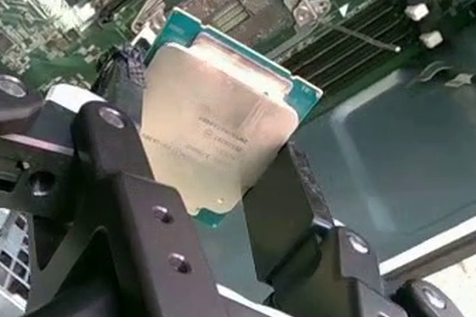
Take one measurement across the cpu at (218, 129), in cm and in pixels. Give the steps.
Physical span ≈ 4.1 cm
Endpoints: (145, 86), (271, 160)
Span in the image = √((271 − 145)² + (160 − 86)²) = 146 px
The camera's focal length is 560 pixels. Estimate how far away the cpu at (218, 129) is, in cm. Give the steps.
Distance = focal length × physical span ÷ span in the image = 560 × 4.1 ÷ 146 = 15.7 cm
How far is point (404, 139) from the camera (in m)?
0.31
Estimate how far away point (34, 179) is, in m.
0.11
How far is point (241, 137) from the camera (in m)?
0.15
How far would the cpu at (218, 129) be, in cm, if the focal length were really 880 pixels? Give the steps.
Distance = focal length × physical span ÷ span in the image = 880 × 4.1 ÷ 146 = 24.7 cm
